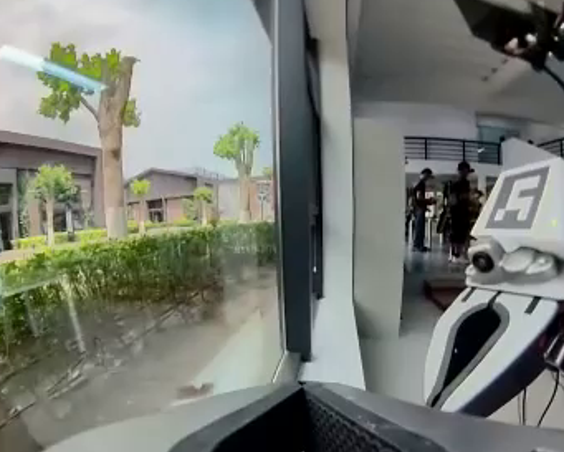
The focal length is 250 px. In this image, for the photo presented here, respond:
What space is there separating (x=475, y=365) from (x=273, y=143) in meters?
0.959

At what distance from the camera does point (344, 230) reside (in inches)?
68.79

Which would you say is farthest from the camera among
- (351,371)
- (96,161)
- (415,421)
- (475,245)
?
(351,371)

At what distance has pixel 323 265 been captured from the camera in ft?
5.884

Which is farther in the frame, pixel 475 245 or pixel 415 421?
pixel 475 245

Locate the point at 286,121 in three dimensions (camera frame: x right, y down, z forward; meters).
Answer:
(0.017, -0.404, 0.949)

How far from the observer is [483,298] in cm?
14.7

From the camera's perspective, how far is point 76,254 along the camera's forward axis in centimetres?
34.5

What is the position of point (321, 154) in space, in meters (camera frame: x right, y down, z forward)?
(0.277, -0.511, 1.762)

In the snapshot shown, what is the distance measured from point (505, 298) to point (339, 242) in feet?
5.421

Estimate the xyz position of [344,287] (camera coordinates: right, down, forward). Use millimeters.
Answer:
(465, 448, 1767)

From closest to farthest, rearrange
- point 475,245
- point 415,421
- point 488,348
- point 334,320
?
point 415,421 → point 488,348 → point 475,245 → point 334,320

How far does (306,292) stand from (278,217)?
0.321m

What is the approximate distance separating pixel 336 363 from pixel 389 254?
0.998 meters

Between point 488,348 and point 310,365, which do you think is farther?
point 310,365

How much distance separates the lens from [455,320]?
6.09 inches

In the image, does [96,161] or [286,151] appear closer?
[96,161]

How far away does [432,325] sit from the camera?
5.884ft

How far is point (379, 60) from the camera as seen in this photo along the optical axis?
7.649 feet

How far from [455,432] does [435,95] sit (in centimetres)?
346.0

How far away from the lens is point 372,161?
1.700 m

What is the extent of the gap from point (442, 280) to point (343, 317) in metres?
1.785

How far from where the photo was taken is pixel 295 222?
969 mm
